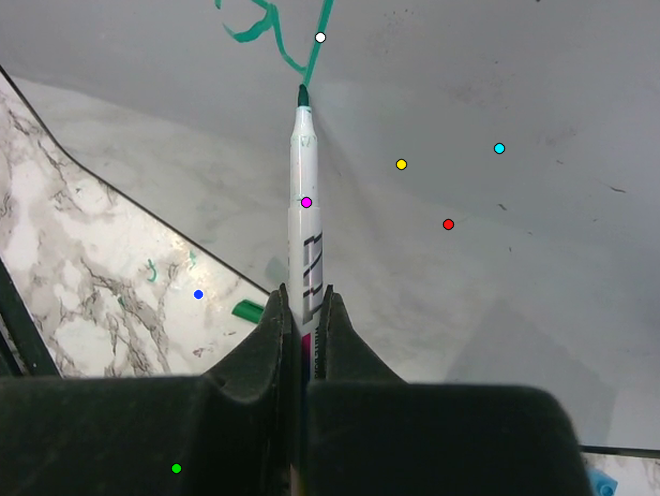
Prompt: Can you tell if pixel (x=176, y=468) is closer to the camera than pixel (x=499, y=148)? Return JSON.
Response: {"result": true}

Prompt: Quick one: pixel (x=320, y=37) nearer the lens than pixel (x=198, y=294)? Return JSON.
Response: {"result": true}

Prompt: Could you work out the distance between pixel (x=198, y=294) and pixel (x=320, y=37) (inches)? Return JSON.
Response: {"result_in": 10.7}

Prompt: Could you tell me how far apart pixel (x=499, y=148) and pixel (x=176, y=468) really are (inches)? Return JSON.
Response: {"result_in": 3.9}

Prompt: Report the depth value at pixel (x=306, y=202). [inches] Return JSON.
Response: {"result_in": 4.8}

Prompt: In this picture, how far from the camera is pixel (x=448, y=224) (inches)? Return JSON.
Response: {"result_in": 5.5}

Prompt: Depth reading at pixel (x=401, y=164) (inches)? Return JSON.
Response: {"result_in": 5.1}

